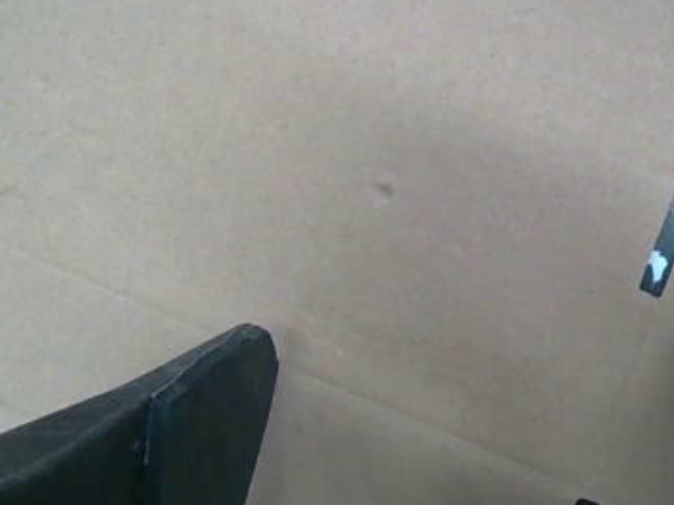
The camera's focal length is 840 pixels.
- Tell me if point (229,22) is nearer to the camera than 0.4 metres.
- Yes.
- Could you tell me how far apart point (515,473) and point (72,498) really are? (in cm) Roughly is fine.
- 9 centimetres.
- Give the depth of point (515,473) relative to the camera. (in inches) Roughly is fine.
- 6 inches.
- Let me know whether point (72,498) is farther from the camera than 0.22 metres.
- No.
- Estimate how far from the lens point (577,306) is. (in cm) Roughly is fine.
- 15 centimetres.
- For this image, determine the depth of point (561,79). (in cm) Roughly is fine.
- 15 centimetres.
